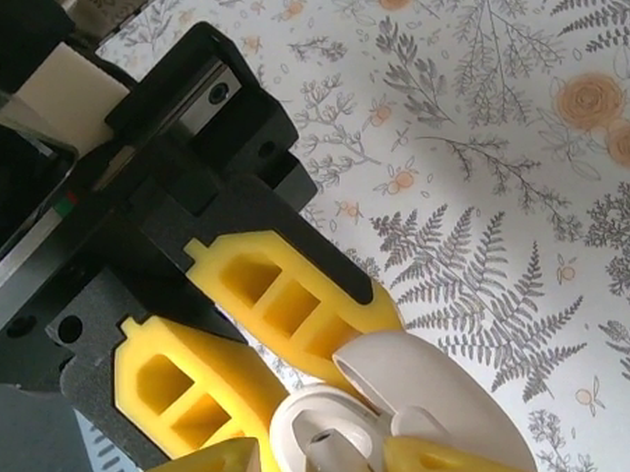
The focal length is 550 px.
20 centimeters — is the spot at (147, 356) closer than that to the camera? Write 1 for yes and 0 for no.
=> 1
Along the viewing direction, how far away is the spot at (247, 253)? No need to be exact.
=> 11 centimeters
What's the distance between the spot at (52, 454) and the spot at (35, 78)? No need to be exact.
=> 42 centimeters
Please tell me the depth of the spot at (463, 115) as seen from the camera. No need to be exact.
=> 39 centimeters
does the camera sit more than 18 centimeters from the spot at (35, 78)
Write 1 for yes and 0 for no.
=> 0
